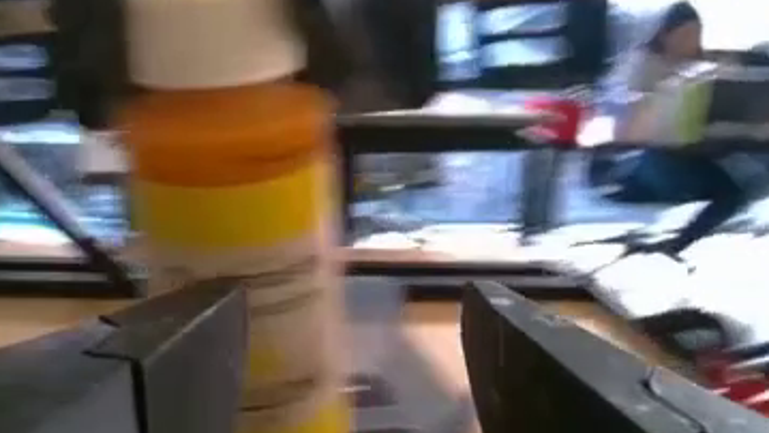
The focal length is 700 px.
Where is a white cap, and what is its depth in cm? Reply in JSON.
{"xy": [210, 28], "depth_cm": 10.1}
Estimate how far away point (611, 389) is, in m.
0.069
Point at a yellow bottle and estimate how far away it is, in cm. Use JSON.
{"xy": [225, 125], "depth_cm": 10.4}
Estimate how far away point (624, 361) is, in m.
0.076
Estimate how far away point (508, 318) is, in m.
0.089
